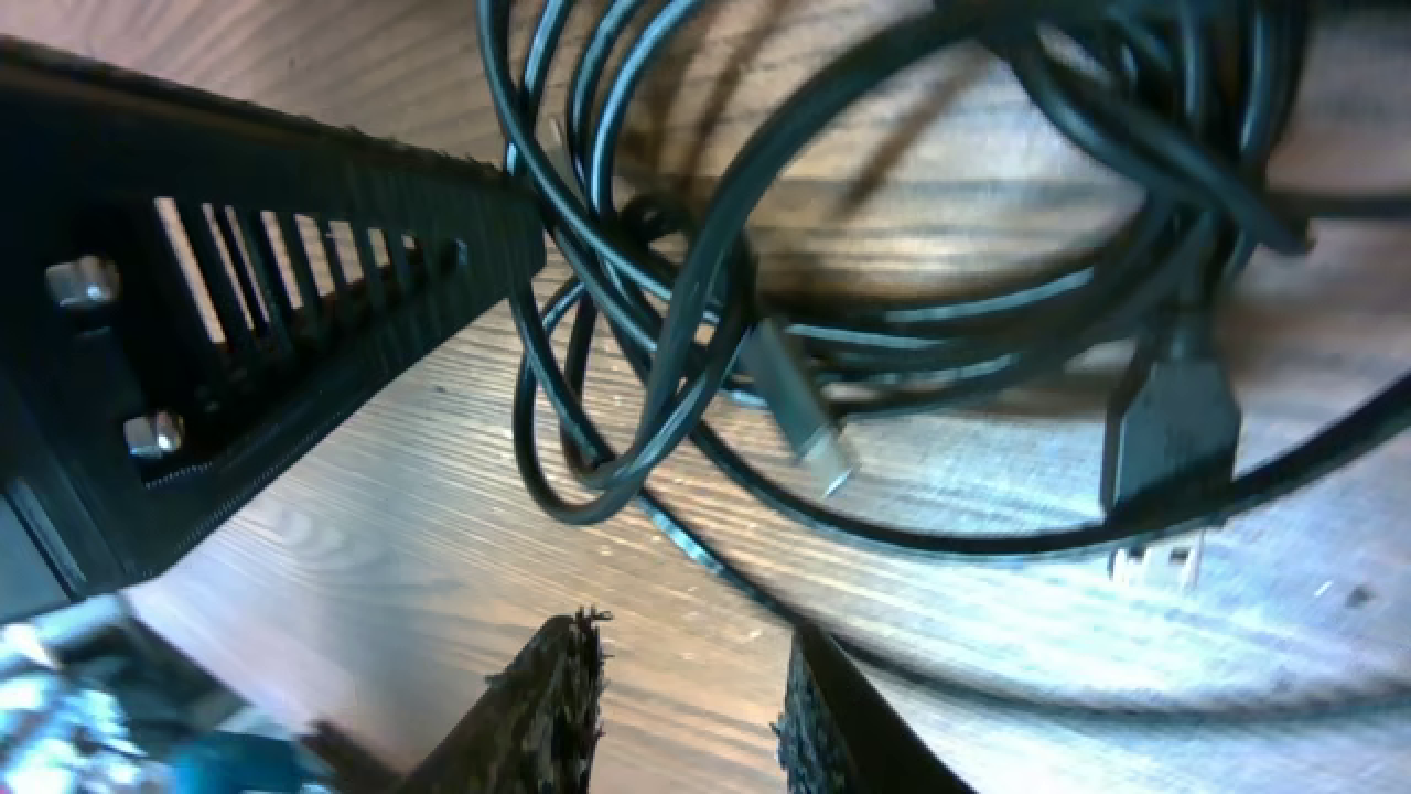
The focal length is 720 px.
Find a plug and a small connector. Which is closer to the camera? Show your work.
Plug: pixel (1173, 409), depth ≈ 10.3 cm
Small connector: pixel (777, 367), depth ≈ 13.5 cm
Depths: 10.3 < 13.5
Closer to the camera: plug
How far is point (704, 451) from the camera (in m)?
0.177
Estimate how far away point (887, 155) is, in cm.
12.9
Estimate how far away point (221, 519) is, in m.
0.100
